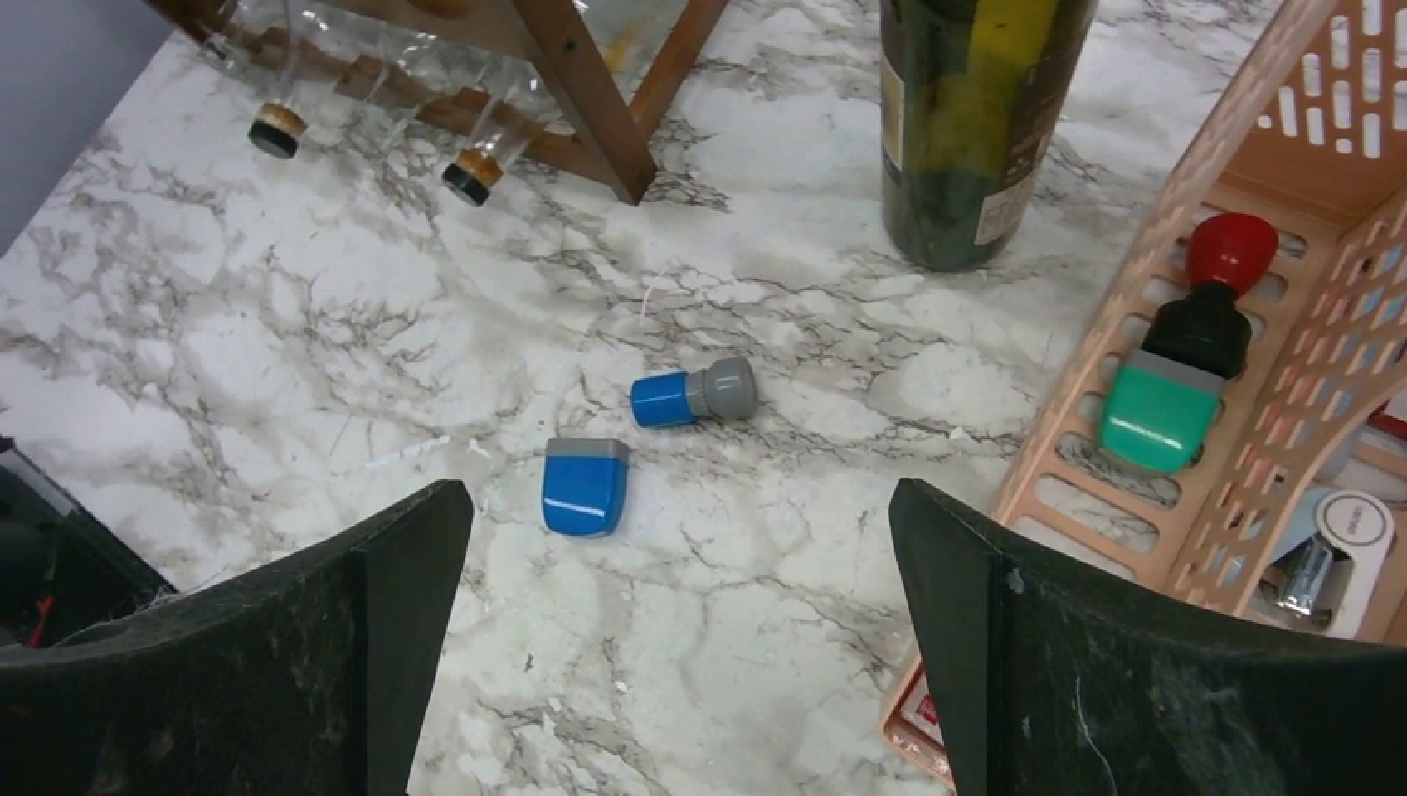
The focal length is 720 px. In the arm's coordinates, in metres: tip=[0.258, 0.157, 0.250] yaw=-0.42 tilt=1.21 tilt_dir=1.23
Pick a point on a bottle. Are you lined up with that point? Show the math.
Bottle: pixel (979, 53)
Where the gripper would land, going straight down: (804, 586)
Error right in the image ≈ 0.088 m
Error up in the image ≈ 0.160 m
Image right, in the arm's axes = (cos(yaw), sin(yaw)) = (cos(-0.42), sin(-0.42)) = (0.913, -0.408)
Image up, in the arm's axes = (-sin(yaw), cos(yaw)) = (0.408, 0.913)
Move = error right * image right + error up * image up = 0.088 * (0.913, -0.408) + 0.160 * (0.408, 0.913) = (0.146, 0.110) m
New position = tip + move = (0.258, 0.157) + (0.146, 0.110) = (0.404, 0.267) m
Distance to move = sqrt(0.146^2 + 0.110^2) = 0.183 m
Lined up (within 0.02 m)? 0.183 >= 0.02, so no
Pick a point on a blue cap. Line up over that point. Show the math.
Blue cap: pixel (588, 463)
Where the gripper would land, going straight down: (804, 586)
Error right in the image ≈ -0.110 m
Error up in the image ≈ 0.066 m
Image right, in the arm's axes = (cos(yaw), sin(yaw)) = (cos(-0.42), sin(-0.42)) = (0.913, -0.408)
Image up, in the arm's axes = (-sin(yaw), cos(yaw)) = (0.408, 0.913)
Move = error right * image right + error up * image up = -0.110 * (0.913, -0.408) + 0.066 * (0.408, 0.913) = (-0.074, 0.105) m
New position = tip + move = (0.258, 0.157) + (-0.074, 0.105) = (0.184, 0.262) m
Distance to move = sqrt((-0.074)^2 + 0.105^2) = 0.128 m
Already lined up (within 0.02 m)? 0.128 >= 0.02, so no
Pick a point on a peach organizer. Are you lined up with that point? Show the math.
Peach organizer: pixel (1296, 150)
Where the gripper would land, going straight down: (804, 586)
Error right in the image ≈ 0.242 m
Error up in the image ≈ 0.182 m
Image right, in the arm's axes = (cos(yaw), sin(yaw)) = (cos(-0.42), sin(-0.42)) = (0.913, -0.408)
Image up, in the arm's axes = (-sin(yaw), cos(yaw)) = (0.408, 0.913)
Move = error right * image right + error up * image up = 0.242 * (0.913, -0.408) + 0.182 * (0.408, 0.913) = (0.295, 0.067) m
New position = tip + move = (0.258, 0.157) + (0.295, 0.067) = (0.553, 0.224) m
Distance to move = sqrt(0.295^2 + 0.067^2) = 0.303 m
Lined up (within 0.02 m)? 0.303 >= 0.02, so no
